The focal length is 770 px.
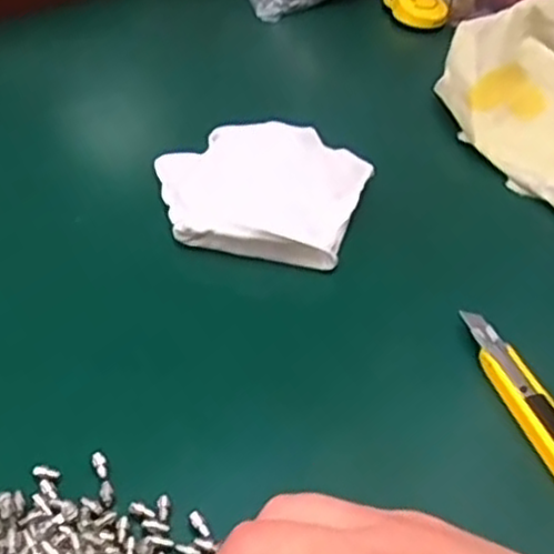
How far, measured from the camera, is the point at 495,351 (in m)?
0.355

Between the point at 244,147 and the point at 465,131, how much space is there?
148mm

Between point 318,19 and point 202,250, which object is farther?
point 318,19

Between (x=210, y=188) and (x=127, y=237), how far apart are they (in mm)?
51

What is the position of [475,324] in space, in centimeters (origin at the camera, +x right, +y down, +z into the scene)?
(9.2, 2.2, 36.4)

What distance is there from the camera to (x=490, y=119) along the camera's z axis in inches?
19.17

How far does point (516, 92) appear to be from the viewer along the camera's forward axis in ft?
1.614

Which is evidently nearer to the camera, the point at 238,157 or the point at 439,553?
the point at 439,553

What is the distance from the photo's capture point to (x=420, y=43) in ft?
2.074

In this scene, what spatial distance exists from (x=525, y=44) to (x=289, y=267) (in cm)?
24.2

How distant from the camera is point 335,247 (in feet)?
1.293

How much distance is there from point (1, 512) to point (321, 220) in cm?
21.1

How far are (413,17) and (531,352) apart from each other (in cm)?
28.0

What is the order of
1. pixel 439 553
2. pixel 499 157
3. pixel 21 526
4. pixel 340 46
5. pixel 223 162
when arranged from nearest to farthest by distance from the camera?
pixel 439 553 → pixel 21 526 → pixel 223 162 → pixel 499 157 → pixel 340 46

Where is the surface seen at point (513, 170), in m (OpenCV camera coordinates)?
(0.140, -0.063, 0.467)

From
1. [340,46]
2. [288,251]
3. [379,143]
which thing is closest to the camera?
[288,251]

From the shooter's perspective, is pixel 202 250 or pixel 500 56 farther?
pixel 500 56

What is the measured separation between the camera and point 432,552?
21.7 centimetres

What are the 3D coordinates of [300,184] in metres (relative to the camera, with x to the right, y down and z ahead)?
(0.012, -0.049, 0.416)

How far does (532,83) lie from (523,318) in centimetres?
15.0

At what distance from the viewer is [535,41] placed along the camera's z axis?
512mm

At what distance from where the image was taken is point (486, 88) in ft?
1.619

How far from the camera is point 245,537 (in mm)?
229
